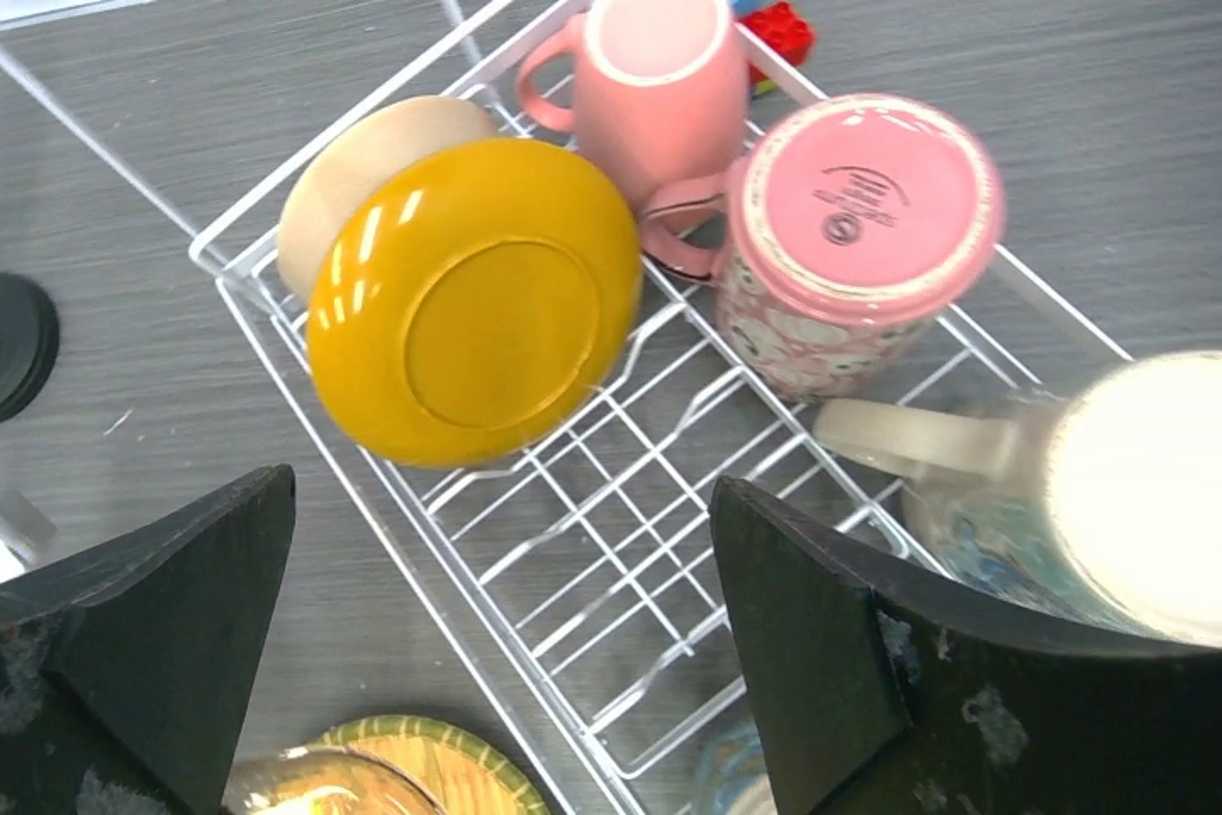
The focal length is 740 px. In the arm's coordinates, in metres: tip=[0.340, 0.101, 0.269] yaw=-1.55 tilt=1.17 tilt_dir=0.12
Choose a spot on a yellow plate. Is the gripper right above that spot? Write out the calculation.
Yellow plate: at (479, 279)
Going straight down, the gripper lands at: (613, 571)
Gap right in the image ~ -0.032 m
Gap up in the image ~ 0.098 m
Image right, in the arm's axes = (cos(yaw), sin(yaw)) = (cos(-1.55), sin(-1.55)) = (0.021, -1.000)
Image up, in the arm's axes = (-sin(yaw), cos(yaw)) = (1.000, 0.021)
Move = gap right * image right + gap up * image up = -0.032 * (0.021, -1.000) + 0.098 * (1.000, 0.021) = (0.097, 0.034) m
Target = tip + move = (0.340, 0.101) + (0.097, 0.034) = (0.437, 0.135) m
Length of the move = sqrt(0.097**2 + 0.034**2) = 0.103 m
Lined up (within 0.02 m)? 0.103 >= 0.02, so no
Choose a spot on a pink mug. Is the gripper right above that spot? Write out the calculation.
Pink mug: at (859, 199)
Going straight down, the gripper lands at: (613, 571)
Gap right in the image ~ 0.101 m
Gap up in the image ~ 0.111 m
Image right, in the arm's axes = (cos(yaw), sin(yaw)) = (cos(-1.55), sin(-1.55)) = (0.021, -1.000)
Image up, in the arm's axes = (-sin(yaw), cos(yaw)) = (1.000, 0.021)
Move = gap right * image right + gap up * image up = 0.101 * (0.021, -1.000) + 0.111 * (1.000, 0.021) = (0.113, -0.099) m
Target = tip + move = (0.340, 0.101) + (0.113, -0.099) = (0.453, 0.002) m
Length of the move = sqrt(0.113**2 + (-0.099)**2) = 0.150 m
Lined up (within 0.02 m)? 0.150 >= 0.02, so no
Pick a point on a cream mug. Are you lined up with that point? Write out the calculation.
Cream mug: at (1065, 488)
Going straight down, the gripper lands at: (613, 571)
Gap right in the image ~ 0.135 m
Gap up in the image ~ 0.008 m
Image right, in the arm's axes = (cos(yaw), sin(yaw)) = (cos(-1.55), sin(-1.55)) = (0.021, -1.000)
Image up, in the arm's axes = (-sin(yaw), cos(yaw)) = (1.000, 0.021)
Move = gap right * image right + gap up * image up = 0.135 * (0.021, -1.000) + 0.008 * (1.000, 0.021) = (0.011, -0.135) m
Target = tip + move = (0.340, 0.101) + (0.011, -0.135) = (0.351, -0.034) m
Length of the move = sqrt(0.011**2 + (-0.135)**2) = 0.135 m
Lined up (within 0.02 m)? 0.135 >= 0.02, so no
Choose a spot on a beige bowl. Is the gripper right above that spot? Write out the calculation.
Beige bowl: at (420, 126)
Going straight down, the gripper lands at: (613, 571)
Gap right in the image ~ -0.050 m
Gap up in the image ~ 0.151 m
Image right, in the arm's axes = (cos(yaw), sin(yaw)) = (cos(-1.55), sin(-1.55)) = (0.021, -1.000)
Image up, in the arm's axes = (-sin(yaw), cos(yaw)) = (1.000, 0.021)
Move = gap right * image right + gap up * image up = -0.050 * (0.021, -1.000) + 0.151 * (1.000, 0.021) = (0.150, 0.053) m
Target = tip + move = (0.340, 0.101) + (0.150, 0.053) = (0.490, 0.154) m
Length of the move = sqrt(0.150**2 + 0.053**2) = 0.159 m
Lined up (within 0.02 m)? 0.159 >= 0.02, so no
